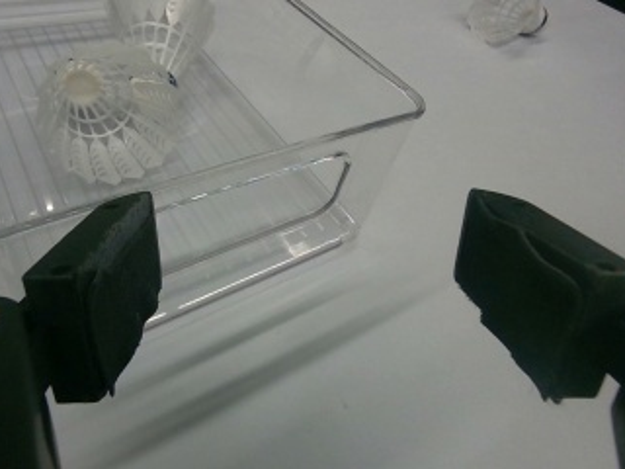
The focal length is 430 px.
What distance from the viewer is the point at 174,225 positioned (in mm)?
196

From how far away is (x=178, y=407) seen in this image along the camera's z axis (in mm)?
147

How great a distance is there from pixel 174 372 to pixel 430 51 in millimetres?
350

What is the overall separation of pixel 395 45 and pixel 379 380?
0.307m

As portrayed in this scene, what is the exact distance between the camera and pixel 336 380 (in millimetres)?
167

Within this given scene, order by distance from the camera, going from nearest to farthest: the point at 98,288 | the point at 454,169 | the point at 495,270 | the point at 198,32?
the point at 98,288 < the point at 495,270 < the point at 198,32 < the point at 454,169

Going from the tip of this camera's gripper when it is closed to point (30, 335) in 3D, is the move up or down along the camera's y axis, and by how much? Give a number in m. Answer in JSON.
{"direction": "down", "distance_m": 0.021}

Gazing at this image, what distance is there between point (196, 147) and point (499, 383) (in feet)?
0.618

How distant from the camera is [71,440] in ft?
0.436

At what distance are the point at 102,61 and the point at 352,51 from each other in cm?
13.2

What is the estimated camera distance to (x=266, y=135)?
0.836ft

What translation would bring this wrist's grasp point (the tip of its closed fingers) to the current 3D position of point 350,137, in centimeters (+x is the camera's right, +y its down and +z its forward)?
(1.6, -2.8, 3.5)

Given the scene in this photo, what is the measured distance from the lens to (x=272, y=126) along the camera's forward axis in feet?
0.862

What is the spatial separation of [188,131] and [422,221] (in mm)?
142

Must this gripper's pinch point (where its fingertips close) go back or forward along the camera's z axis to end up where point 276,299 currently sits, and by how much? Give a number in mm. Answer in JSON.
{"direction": "forward", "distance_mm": 77}

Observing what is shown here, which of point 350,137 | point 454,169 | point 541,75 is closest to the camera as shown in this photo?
point 350,137

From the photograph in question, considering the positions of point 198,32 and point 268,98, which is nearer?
point 198,32

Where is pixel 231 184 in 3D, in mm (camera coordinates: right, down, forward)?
(-25, -15, 129)

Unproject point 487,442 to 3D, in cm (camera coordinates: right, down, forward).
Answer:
(6.6, 7.9, 16.5)

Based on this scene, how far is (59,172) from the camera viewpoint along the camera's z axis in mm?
202

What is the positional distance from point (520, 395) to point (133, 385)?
15.4 cm

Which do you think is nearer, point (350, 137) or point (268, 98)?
point (350, 137)

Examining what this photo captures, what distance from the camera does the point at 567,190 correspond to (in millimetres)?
287

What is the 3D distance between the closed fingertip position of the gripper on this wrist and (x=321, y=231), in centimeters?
10.7

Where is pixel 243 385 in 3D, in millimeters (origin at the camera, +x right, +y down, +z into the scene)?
(-26, 57, 157)

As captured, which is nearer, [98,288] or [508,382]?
[98,288]

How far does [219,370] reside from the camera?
15.9cm
